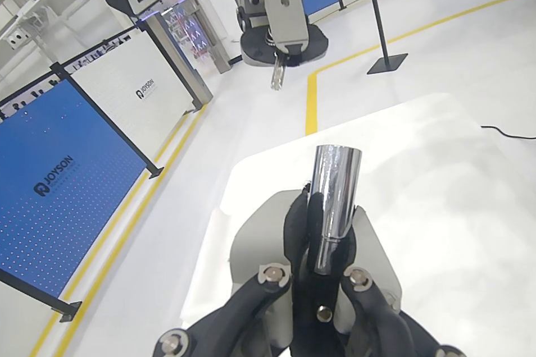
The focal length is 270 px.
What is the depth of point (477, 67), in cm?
178.0
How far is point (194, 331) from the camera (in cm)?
7.7
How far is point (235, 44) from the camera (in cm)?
462.3
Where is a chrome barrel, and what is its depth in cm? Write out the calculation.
Position in the image: (336, 205)
Edge pixels: (322, 275), (339, 145)
Span in pixels = sqrt((339 - 322)^2 + (275 - 145)^2) = 131 px
True span: about 5.2 cm
Distance from the camera = focal length * true span / span in pixels = 270 * 5.2 / 131 = 10.7 cm
